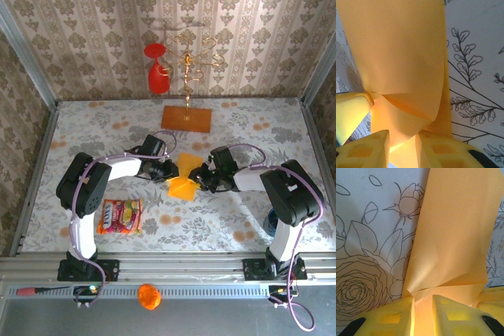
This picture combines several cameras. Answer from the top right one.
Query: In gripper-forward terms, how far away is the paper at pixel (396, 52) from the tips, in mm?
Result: Approx. 17 mm.
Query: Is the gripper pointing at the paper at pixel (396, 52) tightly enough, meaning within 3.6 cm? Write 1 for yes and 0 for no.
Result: 0
